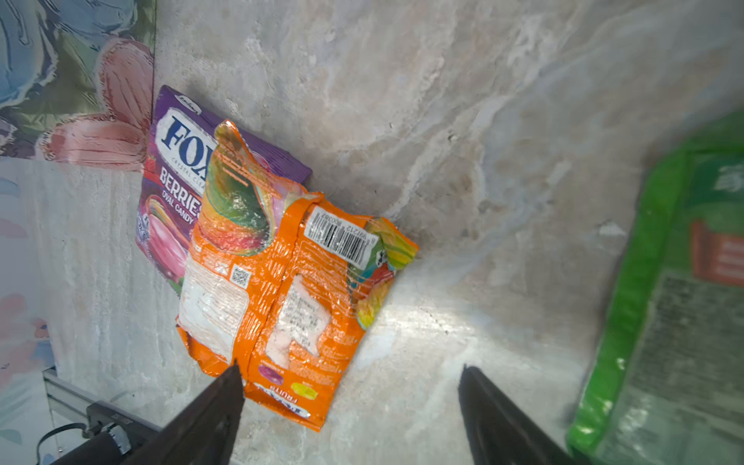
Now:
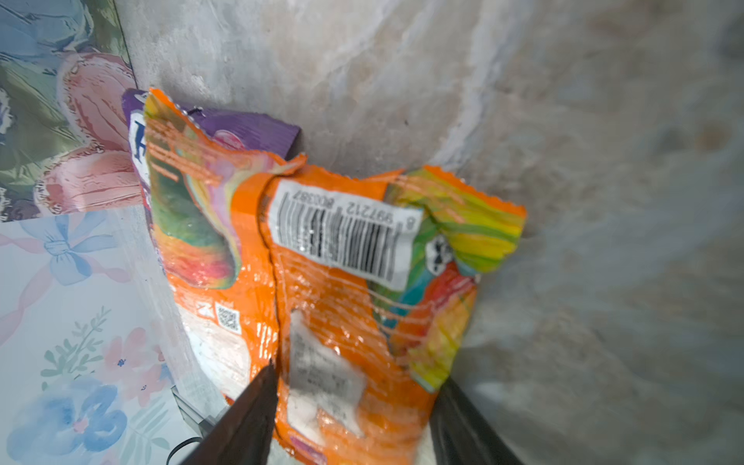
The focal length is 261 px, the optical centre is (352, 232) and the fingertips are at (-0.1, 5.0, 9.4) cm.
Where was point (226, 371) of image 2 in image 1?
[221, 315]
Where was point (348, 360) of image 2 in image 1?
[323, 306]
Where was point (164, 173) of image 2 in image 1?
[236, 178]
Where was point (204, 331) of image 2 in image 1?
[212, 284]
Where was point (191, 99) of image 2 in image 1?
[219, 112]
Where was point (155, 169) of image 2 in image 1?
[227, 173]
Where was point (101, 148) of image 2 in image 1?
[114, 118]
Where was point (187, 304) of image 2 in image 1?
[206, 263]
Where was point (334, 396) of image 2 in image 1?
[305, 331]
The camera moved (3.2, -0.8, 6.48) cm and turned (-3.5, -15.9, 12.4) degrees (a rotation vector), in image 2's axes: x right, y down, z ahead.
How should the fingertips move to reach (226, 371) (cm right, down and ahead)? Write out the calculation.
Same point in image 1: (221, 315)
Lens distortion: small
Corrected for the turn = (221, 315) rotated by (3.5, 15.9, -12.4) degrees = (320, 308)
Shift in x = 320 - 226 = 94 px
Pixels from centre = 320 - 352 = -32 px
Depth = (focal length × move right - pixels from centre × move ahead) / shift = (261 × 3.2 - (-32) × 6.48) / 94 = (835.2 - (-207.36)) / 94 = 1042.56 / 94 = 11.1 cm
Right of the camera ≈ -5.3 cm
Down from the camera ≈ 5.5 cm
Offset = (right, down, depth) - fingertips = (-5.3, 5.5, 11.1) - (-0.1, 5.0, 9.4) = (-5.2, 0.5, 1.7) cm
Between the fingers? no
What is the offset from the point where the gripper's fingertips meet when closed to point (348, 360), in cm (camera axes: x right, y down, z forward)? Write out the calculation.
Same point in image 1: (323, 306)
Lens distortion: small
Corrected for the turn = (323, 306) rotated by (3.5, 15.9, -12.4) degrees = (410, 287)
Shift in y = 287 - 360 = -73 px
Pixels from centre = 287 - 232 = 55 px
Depth = (focal length × move down - pixels from centre × move ahead) / shift = (261 × (-0.8) - 55 × 6.48) / (-73) = (-208.8 - 356.4) / (-73) = -565.2 / (-73) = 7.7 cm
Right of the camera ≈ -0.1 cm
Down from the camera ≈ 3.5 cm
Offset = (right, down, depth) - fingertips = (-0.1, 3.5, 7.7) - (-0.1, 5.0, 9.4) = (0.0, -1.5, -1.7) cm
Between the fingers? no
